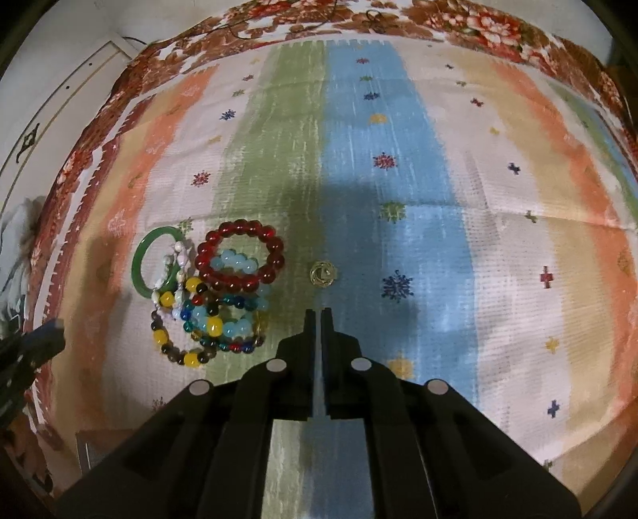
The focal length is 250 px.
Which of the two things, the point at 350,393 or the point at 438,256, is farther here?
the point at 438,256

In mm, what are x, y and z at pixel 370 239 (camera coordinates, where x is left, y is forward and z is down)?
(-39, 183, -14)

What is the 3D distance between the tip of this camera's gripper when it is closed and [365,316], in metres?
0.046

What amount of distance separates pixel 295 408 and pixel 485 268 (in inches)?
6.65

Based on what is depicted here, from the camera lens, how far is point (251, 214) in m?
0.208

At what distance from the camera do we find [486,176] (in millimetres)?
185

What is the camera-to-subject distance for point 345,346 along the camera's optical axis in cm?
9.2

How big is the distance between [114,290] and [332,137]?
0.960 feet

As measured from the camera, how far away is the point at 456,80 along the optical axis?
249 millimetres

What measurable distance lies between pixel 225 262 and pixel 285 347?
0.123 meters

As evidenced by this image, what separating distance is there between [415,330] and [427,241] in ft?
0.221

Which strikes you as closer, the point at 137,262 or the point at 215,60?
the point at 137,262

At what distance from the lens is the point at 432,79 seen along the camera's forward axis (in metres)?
0.254

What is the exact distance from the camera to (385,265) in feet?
0.570

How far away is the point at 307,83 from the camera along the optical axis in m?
0.279

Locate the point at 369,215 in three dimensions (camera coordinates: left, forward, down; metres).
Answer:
(-0.040, 0.190, -0.034)

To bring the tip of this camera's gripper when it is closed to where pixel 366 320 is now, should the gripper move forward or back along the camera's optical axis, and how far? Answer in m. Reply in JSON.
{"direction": "forward", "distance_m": 0.033}

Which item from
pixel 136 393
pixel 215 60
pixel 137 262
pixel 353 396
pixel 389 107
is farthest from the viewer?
pixel 215 60

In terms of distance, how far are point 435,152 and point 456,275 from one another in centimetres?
12.3

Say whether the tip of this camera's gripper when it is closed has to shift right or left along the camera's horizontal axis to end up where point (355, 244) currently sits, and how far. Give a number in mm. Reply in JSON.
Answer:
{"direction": "right", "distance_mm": 26}

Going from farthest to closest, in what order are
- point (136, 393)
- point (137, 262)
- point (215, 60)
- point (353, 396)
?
point (215, 60), point (137, 262), point (136, 393), point (353, 396)

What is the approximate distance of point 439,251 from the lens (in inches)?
6.67

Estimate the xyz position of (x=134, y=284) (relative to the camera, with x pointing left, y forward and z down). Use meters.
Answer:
(0.189, 0.199, 0.027)

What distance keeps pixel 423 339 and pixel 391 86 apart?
11.87 inches

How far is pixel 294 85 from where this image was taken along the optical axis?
28.1 cm

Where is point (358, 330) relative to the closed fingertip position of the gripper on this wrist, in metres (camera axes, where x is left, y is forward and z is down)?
(-0.026, 0.031, 0.012)
